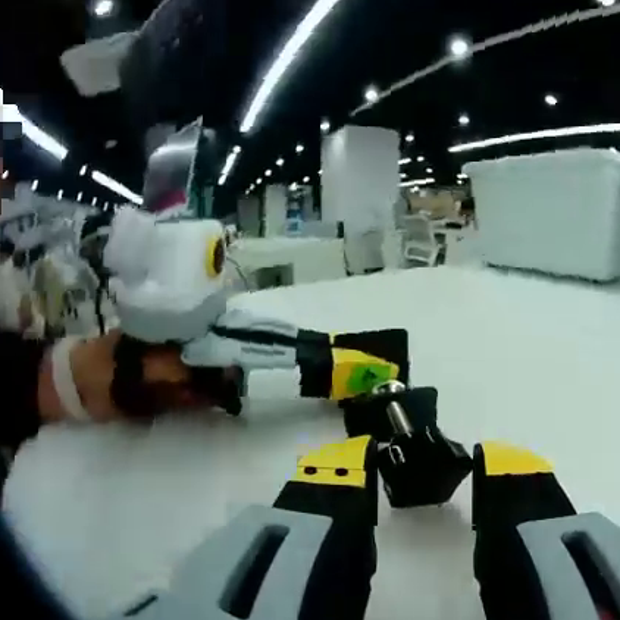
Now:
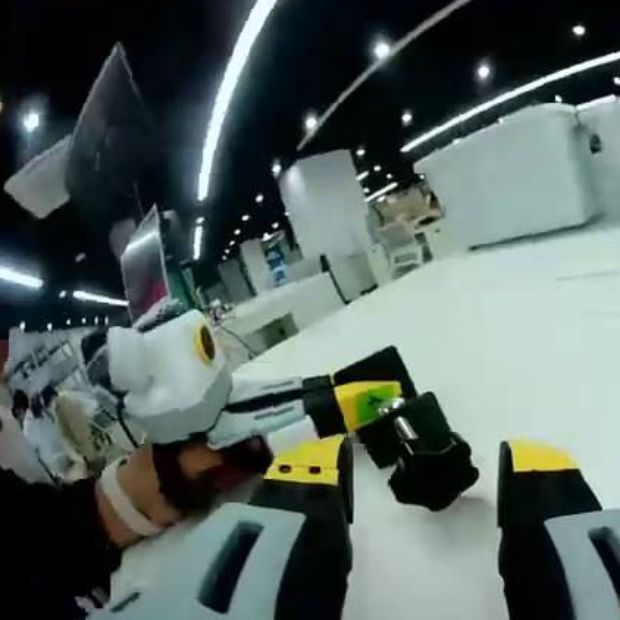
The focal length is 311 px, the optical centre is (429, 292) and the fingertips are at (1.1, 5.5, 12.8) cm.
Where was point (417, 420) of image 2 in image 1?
[414, 411]
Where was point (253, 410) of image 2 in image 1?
[242, 341]
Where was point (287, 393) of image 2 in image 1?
[281, 336]
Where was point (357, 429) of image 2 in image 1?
[343, 399]
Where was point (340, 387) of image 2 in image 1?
[338, 350]
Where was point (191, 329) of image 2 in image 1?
[209, 236]
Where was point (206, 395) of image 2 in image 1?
[197, 307]
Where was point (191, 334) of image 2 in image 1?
[207, 241]
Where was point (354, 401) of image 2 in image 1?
[350, 370]
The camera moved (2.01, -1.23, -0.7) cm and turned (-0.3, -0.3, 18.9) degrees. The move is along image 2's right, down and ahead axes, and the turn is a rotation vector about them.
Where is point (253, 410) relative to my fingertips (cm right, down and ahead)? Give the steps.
Same point in image 1: (242, 341)
Lens distortion: too large to triangulate
Estimated depth ≈ 17.5 cm
Right of the camera ≈ -12.0 cm
Down from the camera ≈ 8.0 cm
From the fingertips = (right, down, depth) − fingertips = (-12.0, 8.0, 17.5) − (1.1, 5.5, 12.8) = (-13.1, 2.5, 4.7) cm
Between the fingers? no
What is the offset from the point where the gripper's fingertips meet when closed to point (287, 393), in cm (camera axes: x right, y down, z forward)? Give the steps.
Same point in image 1: (281, 336)
Lens distortion: too large to triangulate
Estimated depth ≈ 19.0 cm
Right of the camera ≈ -9.8 cm
Down from the camera ≈ 6.9 cm
From the fingertips = (right, down, depth) − fingertips = (-9.8, 6.9, 19.0) − (1.1, 5.5, 12.8) = (-10.9, 1.4, 6.2) cm
Between the fingers? no
